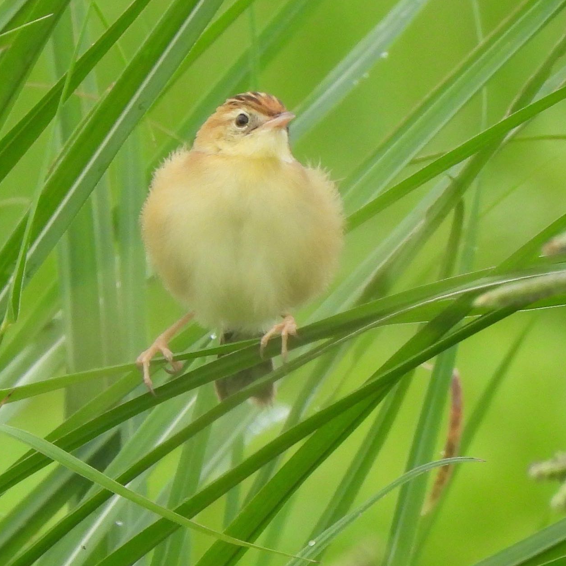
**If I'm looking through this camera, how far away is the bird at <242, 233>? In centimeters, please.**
I'd estimate 34.1 cm.

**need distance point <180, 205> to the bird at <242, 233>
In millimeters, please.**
14 mm or so.

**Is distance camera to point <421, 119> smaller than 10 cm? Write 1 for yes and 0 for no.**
0

